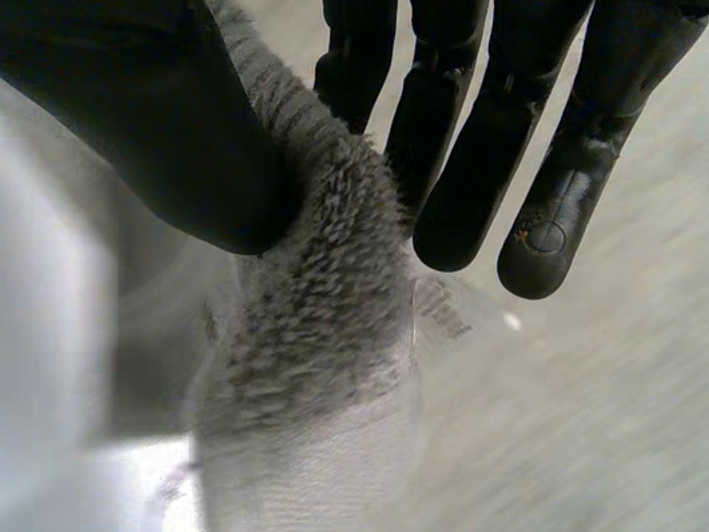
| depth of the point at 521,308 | 22.9 inches. |
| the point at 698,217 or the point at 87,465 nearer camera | The point at 87,465. |
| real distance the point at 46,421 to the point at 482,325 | 16.8 inches. |
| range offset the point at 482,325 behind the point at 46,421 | 7.0 inches. |
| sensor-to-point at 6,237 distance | 20.2 inches. |
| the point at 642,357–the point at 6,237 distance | 26.2 inches. |
